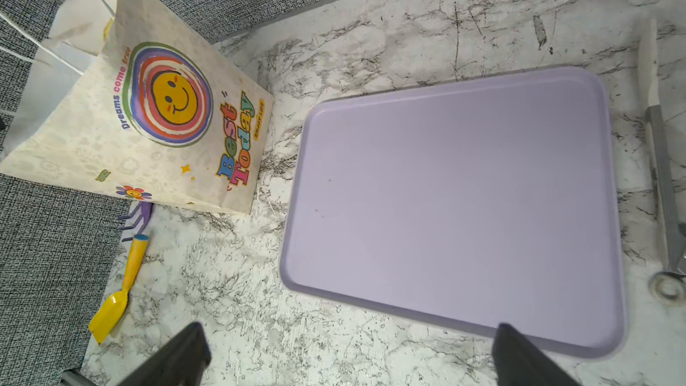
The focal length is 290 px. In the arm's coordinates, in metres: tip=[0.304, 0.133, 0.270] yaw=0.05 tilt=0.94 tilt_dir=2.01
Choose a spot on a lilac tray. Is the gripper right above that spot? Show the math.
Lilac tray: pixel (452, 224)
Going straight down, the gripper lands at: (460, 311)
Offset right in the picture ≈ 0.003 m
Offset up in the picture ≈ 0.086 m
Picture right, in the arm's axes = (cos(yaw), sin(yaw)) = (cos(0.05), sin(0.05)) = (0.999, 0.050)
Picture up, in the arm's axes = (-sin(yaw), cos(yaw)) = (-0.050, 0.999)
Move = offset right × picture right + offset up × picture up = 0.003 × (0.999, 0.050) + 0.086 × (-0.050, 0.999) = (-0.001, 0.086) m
New position = tip + move = (0.304, 0.133) + (-0.001, 0.086) = (0.303, 0.219) m
Length of the move = √((-0.001)² + 0.086²) = 0.086 m
Lined up (within 0.02 m)? 0.086 ≥ 0.02, so no
